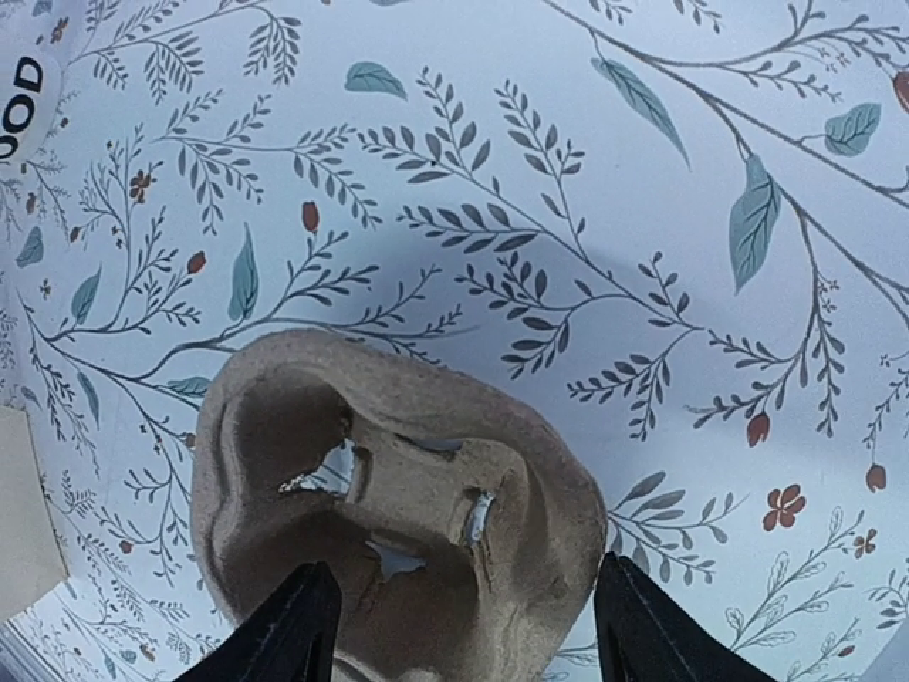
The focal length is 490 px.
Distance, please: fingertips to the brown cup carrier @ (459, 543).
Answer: 2.1 inches
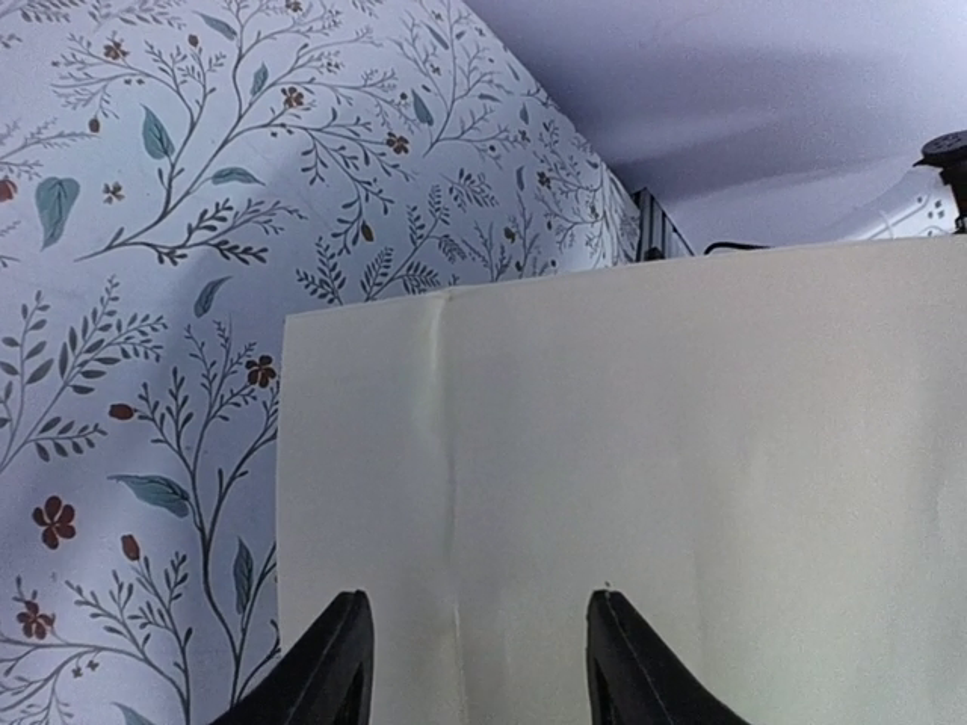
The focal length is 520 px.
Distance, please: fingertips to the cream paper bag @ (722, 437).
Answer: 2.5 inches
